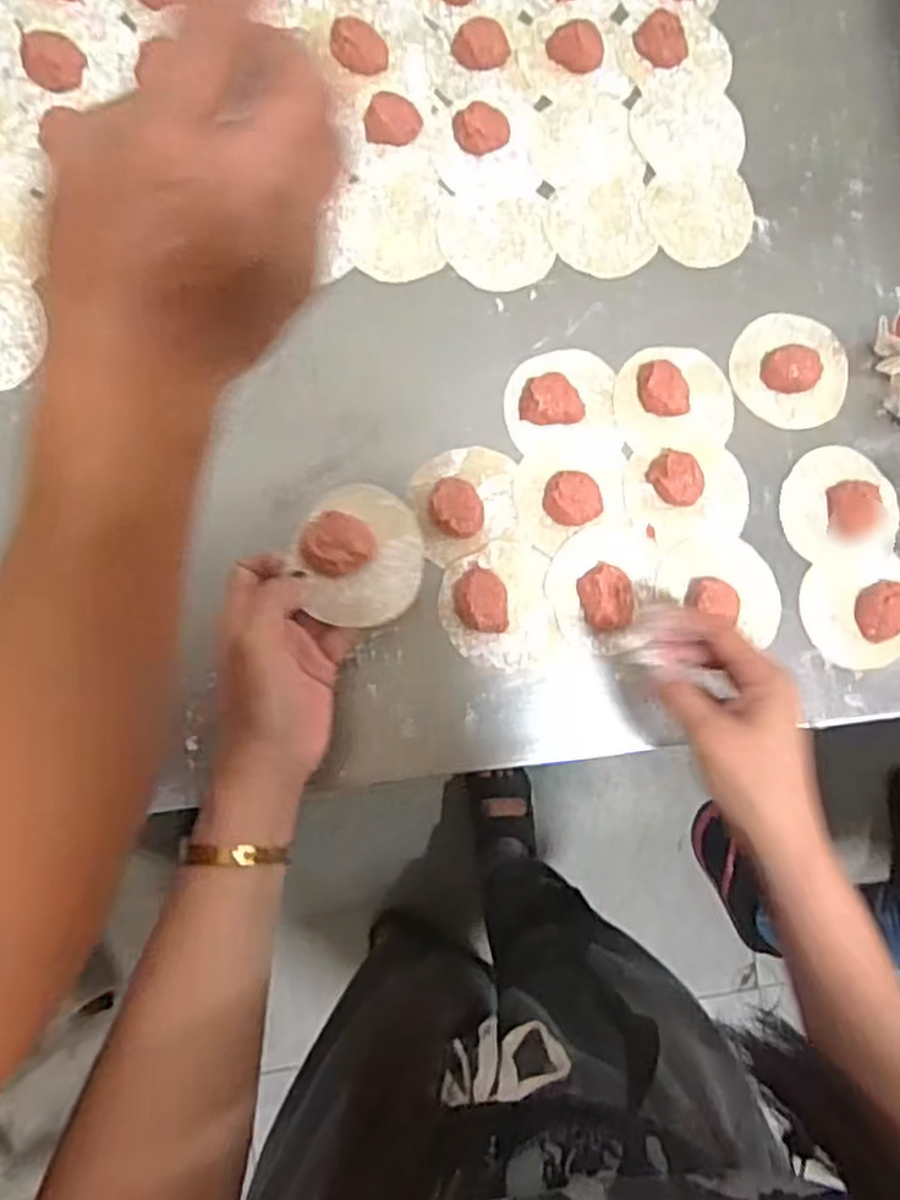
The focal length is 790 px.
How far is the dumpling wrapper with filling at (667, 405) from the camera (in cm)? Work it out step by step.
Endpoints: (612, 399), (734, 399)
Physical size ≈ 8.1 cm
Apparent size = 734 − 612 = 122 px
Distance from the camera = focal length × physical size ÷ apparent size = 790 × 8.1 ÷ 122 = 52.5 cm
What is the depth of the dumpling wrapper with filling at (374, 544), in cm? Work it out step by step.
Endpoints: (358, 483), (358, 630)
Physical size ≈ 8.2 cm
Apparent size = 630 − 483 = 147 px
Distance from the camera = focal length × physical size ÷ apparent size = 790 × 8.2 ÷ 147 = 44.1 cm
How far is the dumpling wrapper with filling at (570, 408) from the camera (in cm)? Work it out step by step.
Endpoints: (502, 402), (612, 402)
Physical size ≈ 7.3 cm
Apparent size = 612 − 502 = 110 px
Distance from the camera = focal length × physical size ÷ apparent size = 790 × 7.3 ÷ 110 = 52.4 cm
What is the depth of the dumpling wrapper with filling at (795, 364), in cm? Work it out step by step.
Endpoints: (727, 371), (849, 371)
Physical size ≈ 8.3 cm
Apparent size = 849 − 727 = 122 px
Distance from the camera = focal length × physical size ÷ apparent size = 790 × 8.3 ÷ 122 = 53.7 cm
